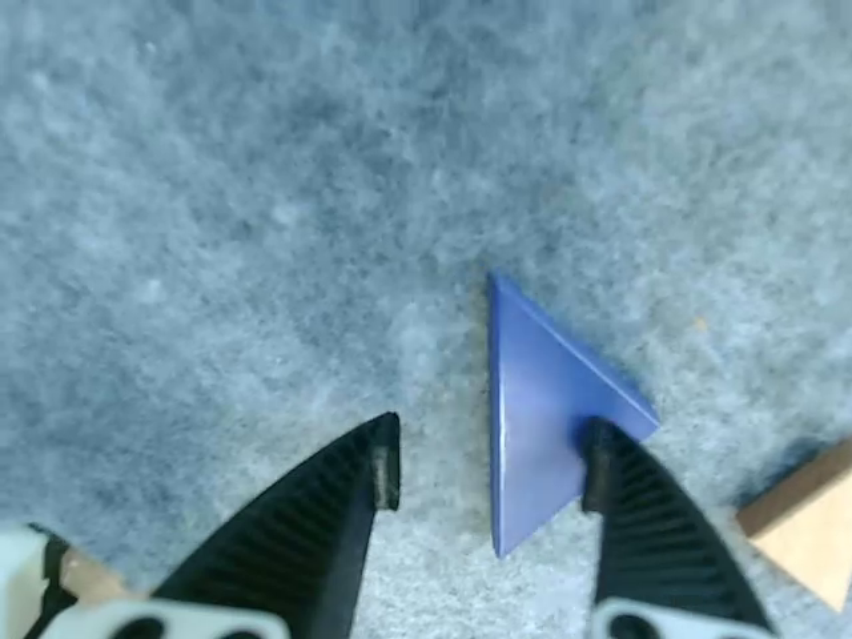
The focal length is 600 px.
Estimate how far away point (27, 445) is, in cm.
12.4
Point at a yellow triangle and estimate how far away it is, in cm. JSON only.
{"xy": [808, 542], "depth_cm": 12.0}
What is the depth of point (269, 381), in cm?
11.7
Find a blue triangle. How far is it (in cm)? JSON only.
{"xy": [551, 385], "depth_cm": 11.0}
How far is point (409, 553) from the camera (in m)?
0.135
